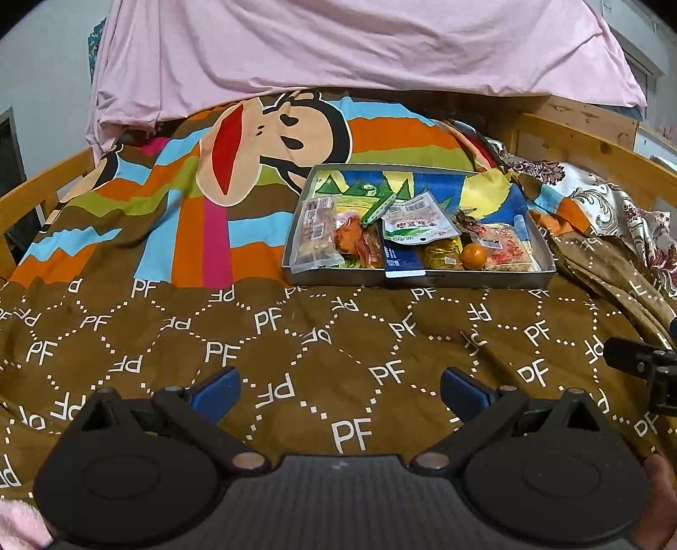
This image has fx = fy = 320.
- Under 30 inches from the camera, the white-and-green pouch located at column 418, row 222?
A. Yes B. No
- A. Yes
- What's the z-distance of the brown quilt located at column 295, row 338 from the camera?
A. 12.1 inches B. 25.2 inches
- A. 12.1 inches
- Distance between the tangerine located at column 473, row 256 and the green stick packet located at column 378, row 207 please
A. 5.8 inches B. 1.4 inches C. 2.2 inches D. 3.6 inches
- A. 5.8 inches
- I want to know how far the surface at column 401, row 330 is from the camera.
A. 24.6 inches B. 48.6 inches C. 12.4 inches
- C. 12.4 inches
- Between the red-printed rice cracker pack located at column 505, row 250 and the pink sheet located at column 338, row 46, what's closest to the camera?
A. the pink sheet B. the red-printed rice cracker pack
- B. the red-printed rice cracker pack
